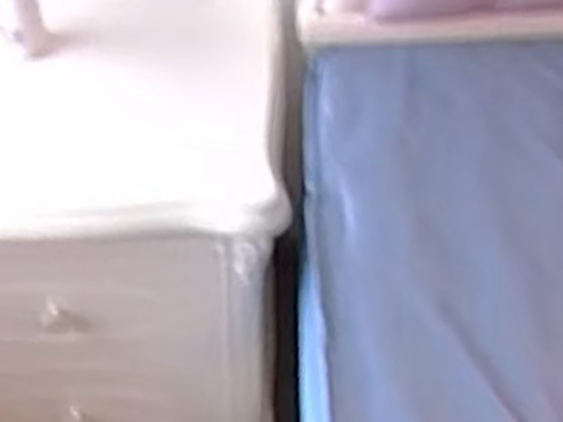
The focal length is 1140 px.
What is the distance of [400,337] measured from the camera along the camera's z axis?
100.3 centimetres

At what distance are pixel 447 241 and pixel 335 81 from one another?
0.23 metres

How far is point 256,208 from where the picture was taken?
3.598 feet

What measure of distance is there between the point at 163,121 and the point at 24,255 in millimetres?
196

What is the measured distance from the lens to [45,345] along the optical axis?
1242 millimetres

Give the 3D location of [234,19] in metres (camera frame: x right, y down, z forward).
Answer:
(-0.053, -0.211, 1.288)

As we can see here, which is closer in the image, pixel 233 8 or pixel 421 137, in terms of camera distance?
pixel 421 137

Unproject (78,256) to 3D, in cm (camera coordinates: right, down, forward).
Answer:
(-20.7, 4.6, 114.7)

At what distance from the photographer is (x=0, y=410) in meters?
1.32

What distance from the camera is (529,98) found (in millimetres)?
1132

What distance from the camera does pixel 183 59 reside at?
50.29 inches

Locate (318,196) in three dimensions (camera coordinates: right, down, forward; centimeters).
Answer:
(3.5, -1.4, 111.1)

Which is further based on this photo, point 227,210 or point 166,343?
point 166,343

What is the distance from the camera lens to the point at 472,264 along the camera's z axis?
1.04 meters

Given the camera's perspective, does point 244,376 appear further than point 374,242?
Yes

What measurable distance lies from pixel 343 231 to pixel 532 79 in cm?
24.5

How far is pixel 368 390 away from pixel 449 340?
0.09 m

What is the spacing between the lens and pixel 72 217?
1.11m

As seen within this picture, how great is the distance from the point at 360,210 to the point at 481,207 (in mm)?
111

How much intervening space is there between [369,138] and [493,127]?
0.12 metres

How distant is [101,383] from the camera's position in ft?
4.21
